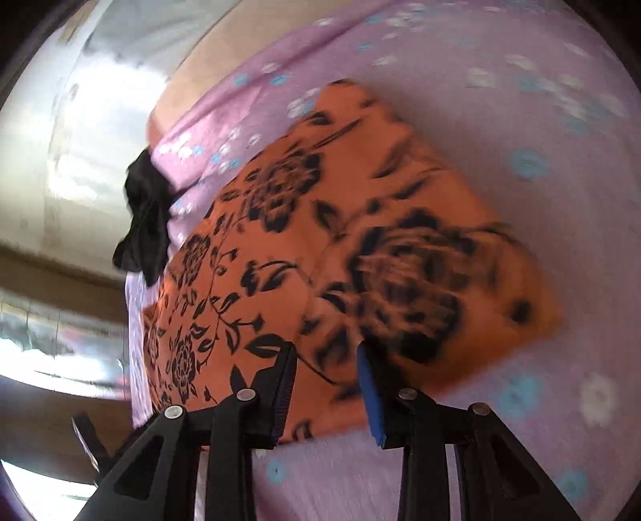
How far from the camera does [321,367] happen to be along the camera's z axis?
12.4 centimetres

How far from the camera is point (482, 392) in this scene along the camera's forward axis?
90mm

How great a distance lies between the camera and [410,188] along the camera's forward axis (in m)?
0.110

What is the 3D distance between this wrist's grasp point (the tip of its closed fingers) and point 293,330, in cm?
2.4

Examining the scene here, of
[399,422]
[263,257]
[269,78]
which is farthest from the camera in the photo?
[269,78]

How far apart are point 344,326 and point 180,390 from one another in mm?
217

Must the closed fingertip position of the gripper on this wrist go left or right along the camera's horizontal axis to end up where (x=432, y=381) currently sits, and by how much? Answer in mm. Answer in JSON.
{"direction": "right", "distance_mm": 45}

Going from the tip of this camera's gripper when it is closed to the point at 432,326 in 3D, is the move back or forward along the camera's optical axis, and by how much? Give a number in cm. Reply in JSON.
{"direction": "back", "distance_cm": 3.4}

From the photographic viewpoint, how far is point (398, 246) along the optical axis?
0.110m

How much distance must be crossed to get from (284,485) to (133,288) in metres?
0.758

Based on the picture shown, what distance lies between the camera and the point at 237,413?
66mm

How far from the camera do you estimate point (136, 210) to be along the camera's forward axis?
0.518 m

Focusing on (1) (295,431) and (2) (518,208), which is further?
(1) (295,431)

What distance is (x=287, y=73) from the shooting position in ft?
0.925

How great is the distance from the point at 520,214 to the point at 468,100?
10.3 cm

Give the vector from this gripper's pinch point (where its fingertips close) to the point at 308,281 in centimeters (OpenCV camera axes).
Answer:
(-1.1, -3.6, 1.1)

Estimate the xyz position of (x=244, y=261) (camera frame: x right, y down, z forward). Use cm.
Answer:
(-6.3, -1.6, 18.4)

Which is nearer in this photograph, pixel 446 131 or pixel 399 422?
pixel 399 422

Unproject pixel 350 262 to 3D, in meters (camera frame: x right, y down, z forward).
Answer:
(0.013, -0.010, 0.125)

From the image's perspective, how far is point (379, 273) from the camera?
113 mm

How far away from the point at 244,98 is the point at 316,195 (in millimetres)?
333

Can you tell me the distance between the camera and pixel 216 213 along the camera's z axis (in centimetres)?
25.5

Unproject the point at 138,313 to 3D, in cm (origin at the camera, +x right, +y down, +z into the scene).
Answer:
(-51.6, 8.6, 53.5)

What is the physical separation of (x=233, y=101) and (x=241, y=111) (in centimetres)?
2.6

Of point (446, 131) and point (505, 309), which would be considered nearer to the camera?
point (505, 309)

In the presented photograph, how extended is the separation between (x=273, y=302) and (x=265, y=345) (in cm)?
2.8

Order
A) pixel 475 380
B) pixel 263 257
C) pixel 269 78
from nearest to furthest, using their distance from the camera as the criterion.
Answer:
1. pixel 475 380
2. pixel 263 257
3. pixel 269 78
